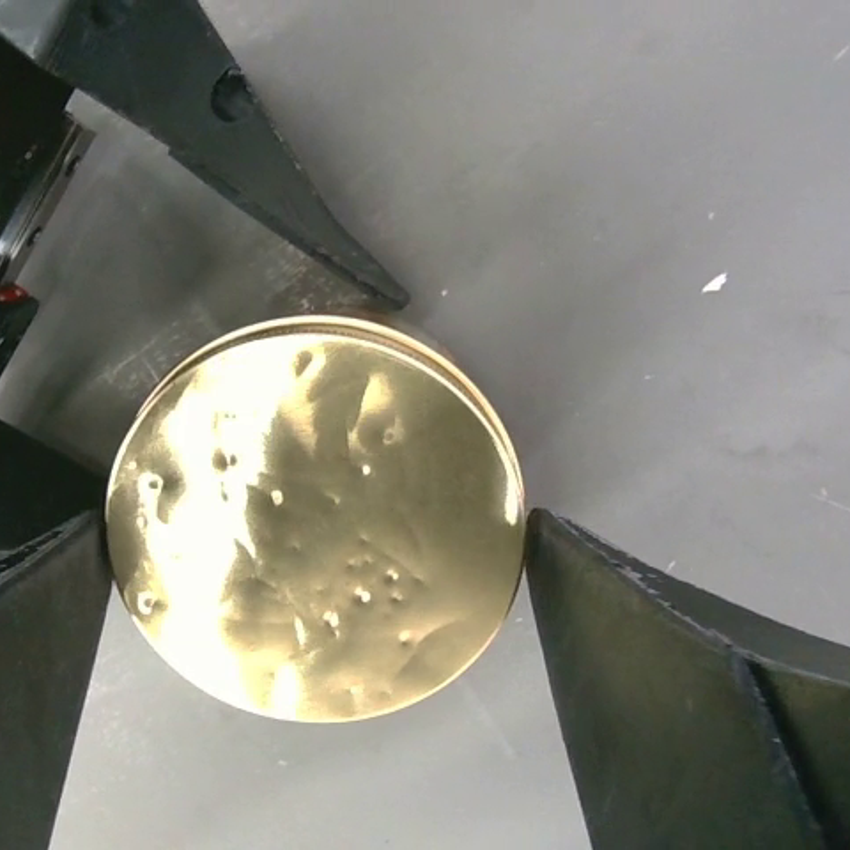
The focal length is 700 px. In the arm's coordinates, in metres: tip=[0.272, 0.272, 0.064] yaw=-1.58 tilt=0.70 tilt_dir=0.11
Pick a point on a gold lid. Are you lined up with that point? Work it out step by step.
Gold lid: at (316, 514)
Going straight down, the gripper lands at: (320, 525)
Gap right in the picture ≈ 0.001 m
Gap up in the picture ≈ 0.007 m
Picture right, in the arm's axes = (cos(yaw), sin(yaw)) = (cos(-1.58), sin(-1.58)) = (-0.009, -1.000)
Picture up, in the arm's axes = (-sin(yaw), cos(yaw)) = (1.000, -0.009)
Move = gap right × picture right + gap up × picture up = 0.001 × (-0.009, -1.000) + 0.007 × (1.000, -0.009) = (0.007, -0.001) m
Goal = tip + move = (0.272, 0.272) + (0.007, -0.001) = (0.279, 0.271) m
Distance to move = √(0.007² + (-0.001)²) = 0.007 m
Lined up (within 0.02 m)? 0.007 < 0.02, so yes
